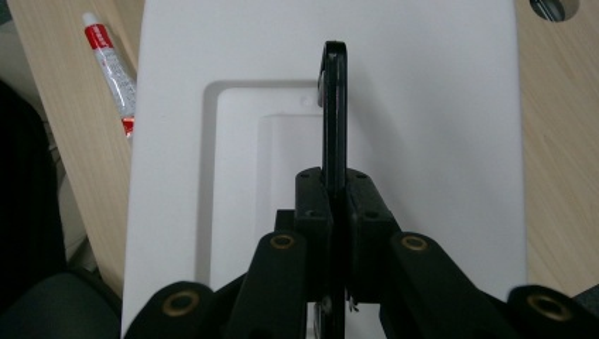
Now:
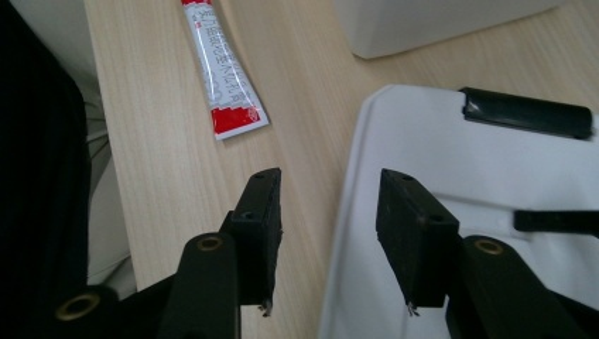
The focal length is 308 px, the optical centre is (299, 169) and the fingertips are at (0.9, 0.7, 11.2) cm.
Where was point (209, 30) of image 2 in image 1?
[112, 66]
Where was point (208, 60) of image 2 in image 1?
[116, 85]
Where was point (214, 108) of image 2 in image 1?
[123, 116]
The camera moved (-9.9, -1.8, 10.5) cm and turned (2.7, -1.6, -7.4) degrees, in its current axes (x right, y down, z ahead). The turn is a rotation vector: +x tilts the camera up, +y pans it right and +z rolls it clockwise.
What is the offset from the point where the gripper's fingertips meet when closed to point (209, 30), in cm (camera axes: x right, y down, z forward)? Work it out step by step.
In image 1: (112, 66)
Lens distortion: small
With the camera's turn undone = (112, 66) rotated by (-2.7, 1.6, 7.4) degrees = (140, 62)
Parallax in x = 140 − 209 = -69 px
Pixels from centre = 140 − 299 = -159 px
Depth = (focal length × move right − pixels from centre × move ahead) / parallax = (308 × (-9.9) − (-159) × 10.5) / (-69) = (-3049.2 − (-1669.5)) / (-69) = -1379.7 / (-69) = 20.0 cm
Right of the camera = (x − centre x) × depth / focal length = (209 − 299) × 20.0 / 308 = -5.8 cm
Down from the camera = (y − centre y) × depth / focal length = (30 − 169) × 20.0 / 308 = -9.0 cm
From the fingertips = (right, down, depth) − fingertips = (-5.8, -9.0, 20.0) − (0.9, 0.7, 11.2) = (-6.7, -9.7, 8.8) cm
Between the fingers? no
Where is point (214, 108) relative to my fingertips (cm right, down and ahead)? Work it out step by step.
In image 1: (123, 116)
Lens distortion: small
With the camera's turn undone = (123, 116) rotated by (-2.7, 1.6, 7.4) degrees = (143, 110)
Parallax in x = 143 − 214 = -71 px
Pixels from centre = 143 − 299 = -156 px
Depth = (focal length × move right − pixels from centre × move ahead) / parallax = (308 × (-9.9) − (-156) × 10.5) / (-71) = (-3049.2 − (-1638)) / (-71) = -1411.2 / (-71) = 19.9 cm
Right of the camera = (x − centre x) × depth / focal length = (214 − 299) × 19.9 / 308 = -5.5 cm
Down from the camera = (y − centre y) × depth / focal length = (108 − 169) × 19.9 / 308 = -3.9 cm
From the fingertips = (right, down, depth) − fingertips = (-5.5, -3.9, 19.9) − (0.9, 0.7, 11.2) = (-6.4, -4.6, 8.7) cm
Between the fingers? no
